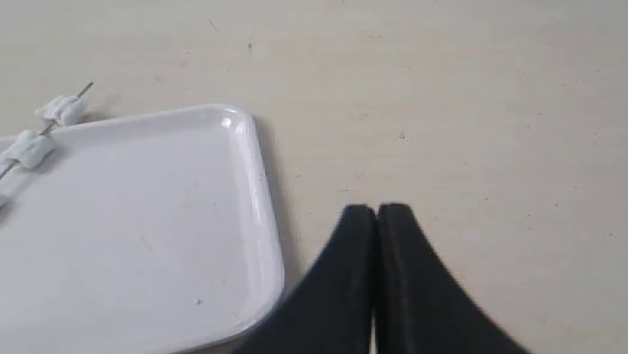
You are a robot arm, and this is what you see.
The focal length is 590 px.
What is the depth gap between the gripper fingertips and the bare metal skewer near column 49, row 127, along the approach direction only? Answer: 277 millimeters
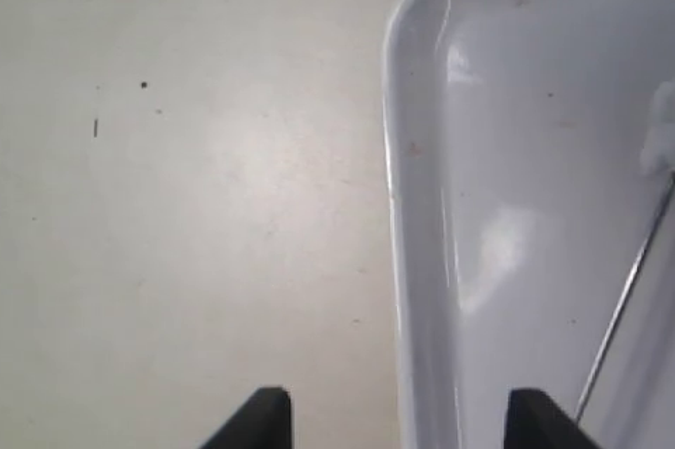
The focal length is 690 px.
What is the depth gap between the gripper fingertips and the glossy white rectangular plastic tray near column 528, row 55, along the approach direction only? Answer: 112 millimeters
